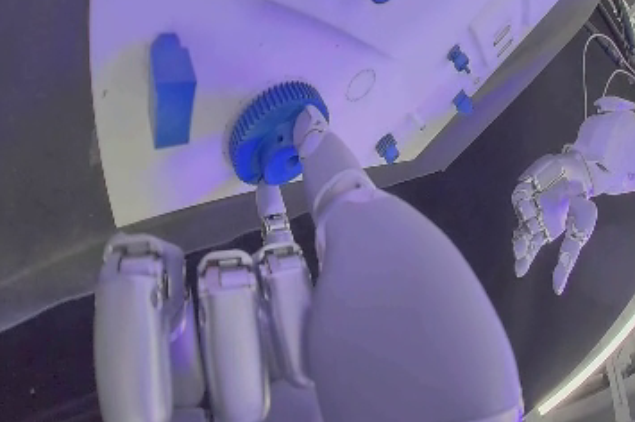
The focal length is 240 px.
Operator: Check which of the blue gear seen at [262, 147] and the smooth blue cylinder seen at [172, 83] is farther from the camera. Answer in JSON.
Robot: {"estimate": "blue gear"}
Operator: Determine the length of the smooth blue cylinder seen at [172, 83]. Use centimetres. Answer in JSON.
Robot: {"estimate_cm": 3.0}
